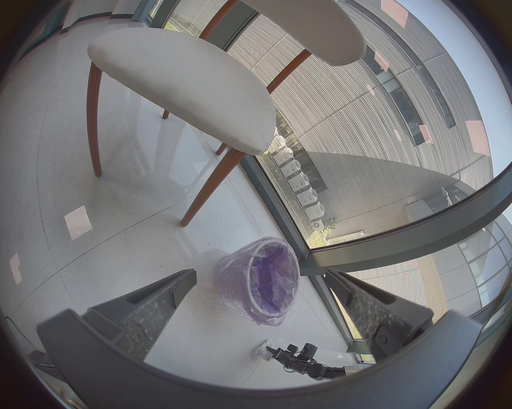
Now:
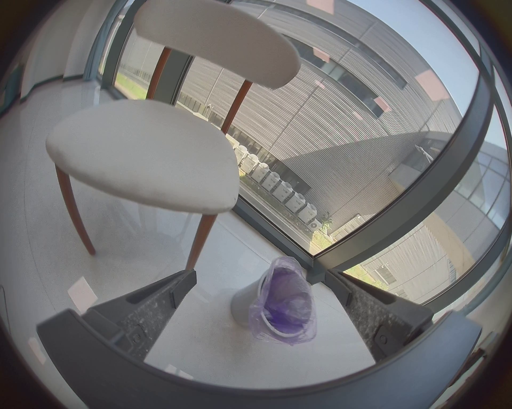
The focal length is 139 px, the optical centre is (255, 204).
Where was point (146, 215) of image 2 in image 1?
[162, 157]
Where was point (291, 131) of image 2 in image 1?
[326, 125]
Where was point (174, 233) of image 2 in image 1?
[182, 183]
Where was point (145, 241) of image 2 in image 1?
[152, 181]
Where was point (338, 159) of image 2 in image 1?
[363, 169]
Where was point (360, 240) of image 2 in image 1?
[355, 255]
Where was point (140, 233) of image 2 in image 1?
[150, 172]
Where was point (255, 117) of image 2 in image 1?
[298, 100]
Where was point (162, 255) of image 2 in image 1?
[164, 199]
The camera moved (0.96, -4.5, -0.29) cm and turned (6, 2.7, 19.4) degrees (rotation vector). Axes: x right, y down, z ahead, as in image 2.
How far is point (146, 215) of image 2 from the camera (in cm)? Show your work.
In image 1: (162, 157)
Lens distortion: too large to triangulate
Estimated depth ≈ 49.6 cm
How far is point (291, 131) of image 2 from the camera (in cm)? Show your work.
In image 1: (326, 125)
Lens distortion: too large to triangulate
Estimated depth ≈ 60.3 cm
